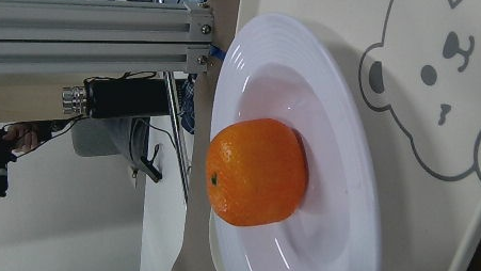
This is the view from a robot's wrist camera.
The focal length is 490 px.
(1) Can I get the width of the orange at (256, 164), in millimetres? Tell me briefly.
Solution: Width-wise, the orange at (256, 164) comes in at 66 millimetres.
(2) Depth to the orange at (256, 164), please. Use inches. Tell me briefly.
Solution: The distance from the camera to the orange at (256, 164) is 12.0 inches.
